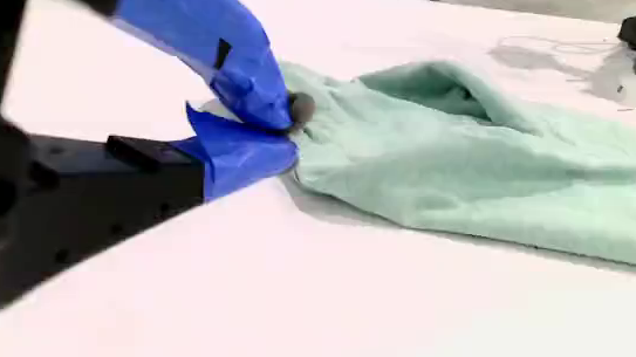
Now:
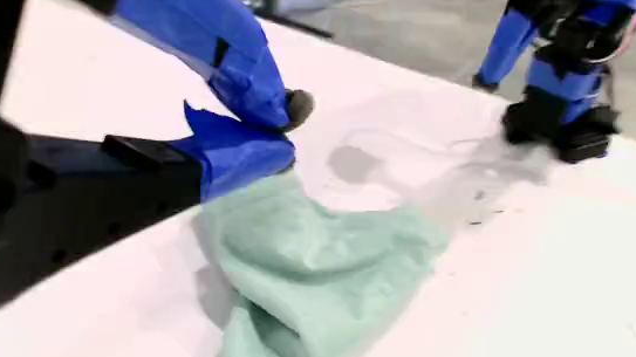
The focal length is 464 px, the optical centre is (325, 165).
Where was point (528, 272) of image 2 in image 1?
out of view
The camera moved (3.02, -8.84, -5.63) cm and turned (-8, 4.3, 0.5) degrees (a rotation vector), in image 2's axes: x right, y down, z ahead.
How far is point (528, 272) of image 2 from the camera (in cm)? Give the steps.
Same point in image 1: out of view, so can't triangulate
Depth by eye ~ 21.5 cm
